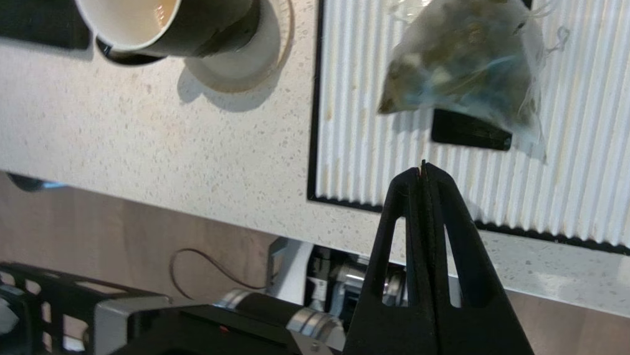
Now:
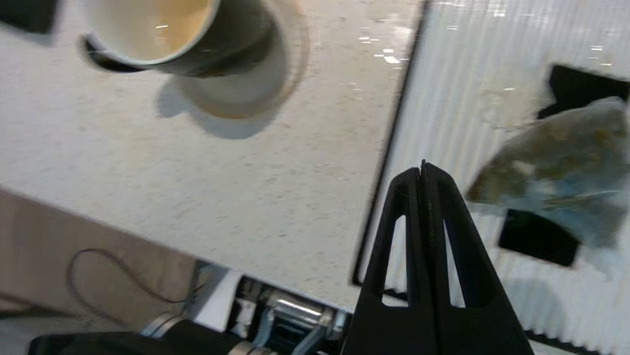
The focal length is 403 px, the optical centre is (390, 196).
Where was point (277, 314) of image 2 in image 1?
[347, 288]
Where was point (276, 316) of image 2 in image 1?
[346, 289]
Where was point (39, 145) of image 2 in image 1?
[97, 147]
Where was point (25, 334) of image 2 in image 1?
[123, 311]
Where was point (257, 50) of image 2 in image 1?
[248, 21]
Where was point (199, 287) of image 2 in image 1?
[277, 271]
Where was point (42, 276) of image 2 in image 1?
[152, 276]
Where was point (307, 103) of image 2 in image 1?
[302, 64]
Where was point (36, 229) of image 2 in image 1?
[140, 237]
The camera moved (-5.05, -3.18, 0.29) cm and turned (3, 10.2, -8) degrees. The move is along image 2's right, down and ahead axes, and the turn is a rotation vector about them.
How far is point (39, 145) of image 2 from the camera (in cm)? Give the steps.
In image 1: (97, 147)
Lens distortion: small
With the camera's turn undone = (97, 147) rotated by (-3, -10.2, 8) degrees = (-16, 110)
Disparity in x = -16 − 39 = -55 px
Pixels from centre = -16 − 390 = -406 px
Depth = (focal length × move right − pixels from centre × move ahead) ÷ disparity = (403 × (-5.05) − (-406) × 0.29) ÷ (-55) = (-2035.15 − (-117.74)) ÷ (-55) = -1917.41 ÷ (-55) = 34.9 cm
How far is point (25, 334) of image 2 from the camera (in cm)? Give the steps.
In image 1: (123, 311)
Lens distortion: small
With the camera's turn undone = (123, 311) rotated by (-3, -10.2, 8) degrees = (-20, 304)
Disparity in x = -20 − 25 = -45 px
Pixels from centre = -20 − 390 = -410 px
Depth = (focal length × move right − pixels from centre × move ahead) ÷ disparity = (403 × (-5.05) − (-410) × 0.29) ÷ (-45) = (-2035.15 − (-118.9)) ÷ (-45) = -1916.25 ÷ (-45) = 42.6 cm
